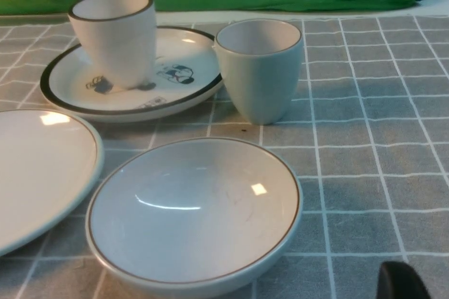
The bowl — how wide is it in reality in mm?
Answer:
124 mm.
